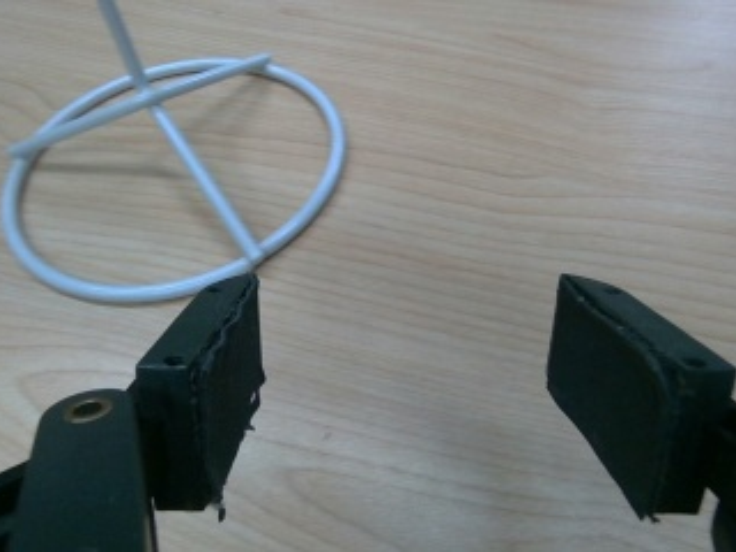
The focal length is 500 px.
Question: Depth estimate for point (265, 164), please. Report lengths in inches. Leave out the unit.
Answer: 7.9

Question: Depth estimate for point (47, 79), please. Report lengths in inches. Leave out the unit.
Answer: 9.6

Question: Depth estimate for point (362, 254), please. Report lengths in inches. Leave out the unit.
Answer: 6.8

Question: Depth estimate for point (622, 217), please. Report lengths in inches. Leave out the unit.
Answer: 6.9

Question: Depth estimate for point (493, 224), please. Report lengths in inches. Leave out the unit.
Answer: 7.0

